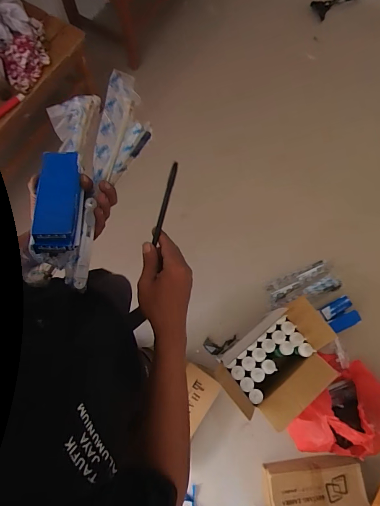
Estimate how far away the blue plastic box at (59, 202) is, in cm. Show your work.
Edge pixels: (64, 152), (54, 254)
Real span ≈ 14.5 cm
Apparent span = √((64 − 54)² + (254 − 152)²) = 102 px
Focal length ≈ 320 px
Distance = focal length × real span ÷ apparent span = 320 × 14.5 ÷ 102 = 45.5 cm
